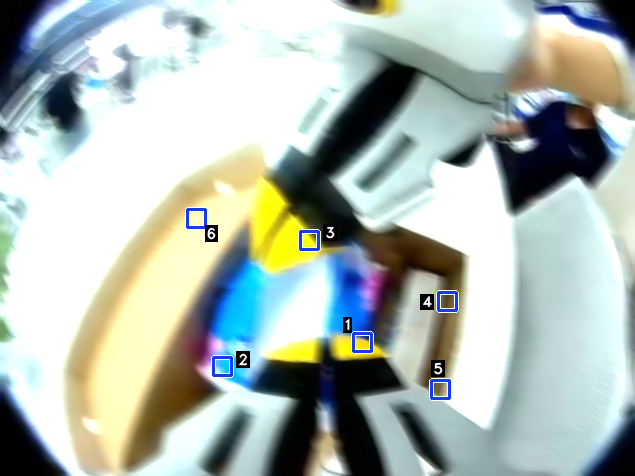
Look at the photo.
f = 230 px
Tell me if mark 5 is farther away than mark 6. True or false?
False.
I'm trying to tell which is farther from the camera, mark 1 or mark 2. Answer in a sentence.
Between mark 1 and mark 2, the greater distance from the camera belongs to mark 2.
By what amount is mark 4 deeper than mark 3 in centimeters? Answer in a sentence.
The front-to-back separation from mark 3 back to mark 4 is 4.3 cm.
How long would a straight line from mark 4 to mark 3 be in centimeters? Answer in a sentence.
The distance of mark 4 from mark 3 is about 11.4 cm.
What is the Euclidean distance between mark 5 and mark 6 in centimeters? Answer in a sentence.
Taking depth into account, mark 5 and mark 6 are 25.5 cm apart.
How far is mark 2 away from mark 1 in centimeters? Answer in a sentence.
The vector from mark 2 to mark 1 has a length of 8.9 cm.
